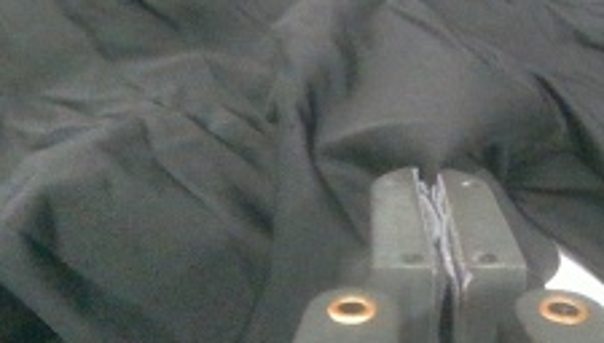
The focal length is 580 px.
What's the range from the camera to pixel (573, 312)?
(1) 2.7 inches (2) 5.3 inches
1

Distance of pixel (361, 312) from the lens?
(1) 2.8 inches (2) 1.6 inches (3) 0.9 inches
1

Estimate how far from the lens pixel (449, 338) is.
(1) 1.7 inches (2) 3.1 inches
2

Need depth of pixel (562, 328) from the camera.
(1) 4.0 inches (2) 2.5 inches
2

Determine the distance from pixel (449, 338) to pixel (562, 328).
0.7 inches

